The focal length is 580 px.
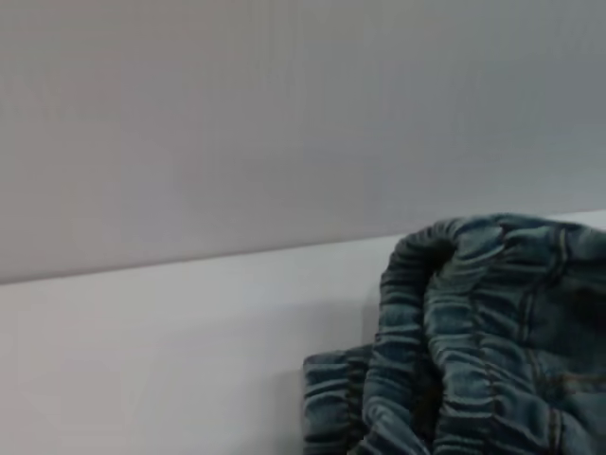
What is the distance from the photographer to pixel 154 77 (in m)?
0.257

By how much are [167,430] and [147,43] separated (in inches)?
7.29

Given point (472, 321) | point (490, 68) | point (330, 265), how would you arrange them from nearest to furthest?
point (472, 321) → point (490, 68) → point (330, 265)

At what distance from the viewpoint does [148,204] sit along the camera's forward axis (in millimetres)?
319

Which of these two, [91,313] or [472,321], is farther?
[91,313]

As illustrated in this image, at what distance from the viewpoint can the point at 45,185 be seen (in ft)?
0.983

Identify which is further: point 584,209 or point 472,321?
point 584,209

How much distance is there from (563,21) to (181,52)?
0.174 meters

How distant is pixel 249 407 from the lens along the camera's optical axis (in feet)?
0.976

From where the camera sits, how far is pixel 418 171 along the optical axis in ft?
1.067

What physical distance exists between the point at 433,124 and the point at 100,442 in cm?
23.2

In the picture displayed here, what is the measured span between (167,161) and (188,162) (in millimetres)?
11

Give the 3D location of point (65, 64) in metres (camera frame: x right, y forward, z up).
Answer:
(-0.098, 0.248, 0.071)

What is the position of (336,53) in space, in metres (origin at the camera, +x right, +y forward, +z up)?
(0.018, 0.261, 0.080)

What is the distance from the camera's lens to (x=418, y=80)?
0.907ft

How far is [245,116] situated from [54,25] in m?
0.090

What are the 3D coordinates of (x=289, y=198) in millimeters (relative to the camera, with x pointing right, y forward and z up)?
(-4, 329, 18)

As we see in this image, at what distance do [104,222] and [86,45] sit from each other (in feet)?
0.368

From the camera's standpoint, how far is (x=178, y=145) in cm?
29.0

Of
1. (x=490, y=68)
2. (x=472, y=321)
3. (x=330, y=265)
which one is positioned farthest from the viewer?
(x=330, y=265)

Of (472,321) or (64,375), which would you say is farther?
(64,375)

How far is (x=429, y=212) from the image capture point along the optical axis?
0.355m

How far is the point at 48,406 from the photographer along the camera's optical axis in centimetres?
30.3
